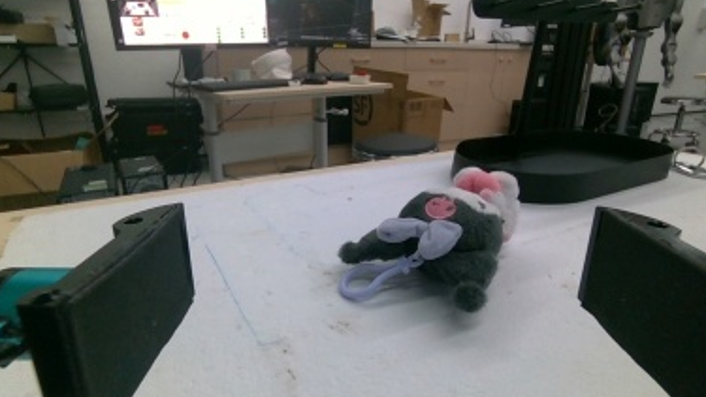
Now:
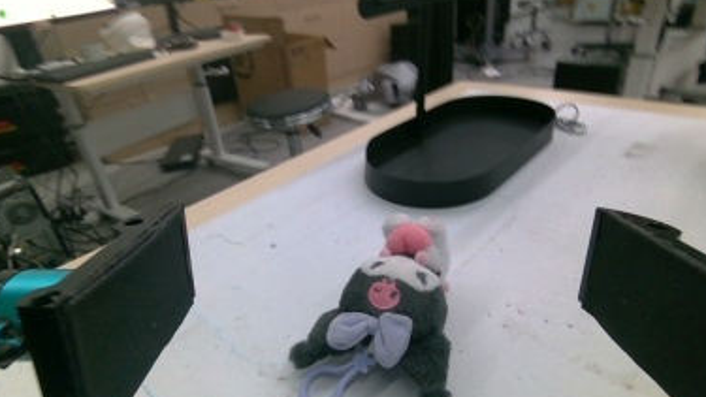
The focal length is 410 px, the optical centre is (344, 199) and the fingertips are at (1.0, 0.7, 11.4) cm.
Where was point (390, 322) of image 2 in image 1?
[440, 225]
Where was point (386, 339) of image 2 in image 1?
[433, 236]
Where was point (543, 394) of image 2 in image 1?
[592, 338]
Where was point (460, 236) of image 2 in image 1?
[535, 222]
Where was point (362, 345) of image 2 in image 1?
[408, 250]
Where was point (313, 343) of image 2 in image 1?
[363, 241]
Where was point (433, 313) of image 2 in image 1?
[486, 232]
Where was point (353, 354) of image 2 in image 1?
[398, 259]
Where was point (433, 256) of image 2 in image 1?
[499, 199]
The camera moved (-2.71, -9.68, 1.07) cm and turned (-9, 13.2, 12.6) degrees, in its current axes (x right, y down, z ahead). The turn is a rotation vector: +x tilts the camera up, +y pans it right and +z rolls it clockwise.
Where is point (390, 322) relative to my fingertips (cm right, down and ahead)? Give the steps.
Same point in image 1: (440, 225)
Lens distortion: small
Without the rotation = (440, 225) rotated by (9, -13.2, -12.6) degrees = (341, 150)
Shift in y = 150 − 322 = -172 px
Pixels from centre = 150 − 199 = -49 px
Depth = (focal length × move down − pixels from centre × move ahead) / shift = (410 × (-9.68) − (-49) × 1.07) / (-172) = (-3968.8 − (-52.43)) / (-172) = -3916.37 / (-172) = 22.8 cm
Right of the camera = (x − centre x) × depth / focal length = (390 − 344) × 22.8 / 410 = 2.6 cm
Down from the camera = (y − centre y) × depth / focal length = (322 − 199) × 22.8 / 410 = 6.8 cm
Offset = (right, down, depth) − fingertips = (2.6, 6.8, 22.8) − (1.0, 0.7, 11.4) = (1.6, 6.1, 11.4) cm
Would the fingertips close on that exact spot? no
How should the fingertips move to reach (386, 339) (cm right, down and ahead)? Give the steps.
Same point in image 1: (433, 236)
Lens distortion: small
Without the rotation = (433, 236) rotated by (9, -13.2, -12.6) degrees = (337, 162)
Shift in y = 162 − 339 = -177 px
Pixels from centre = 162 − 199 = -37 px
Depth = (focal length × move down − pixels from centre × move ahead) / shift = (410 × (-9.68) − (-37) × 1.07) / (-177) = (-3968.8 − (-39.59)) / (-177) = -3929.21 / (-177) = 22.2 cm
Right of the camera = (x − centre x) × depth / focal length = (386 − 344) × 22.2 / 410 = 2.3 cm
Down from the camera = (y − centre y) × depth / focal length = (339 − 199) × 22.2 / 410 = 7.6 cm
Offset = (right, down, depth) − fingertips = (2.3, 7.6, 22.2) − (1.0, 0.7, 11.4) = (1.3, 6.9, 10.8) cm
Would the fingertips close on that exact spot? no
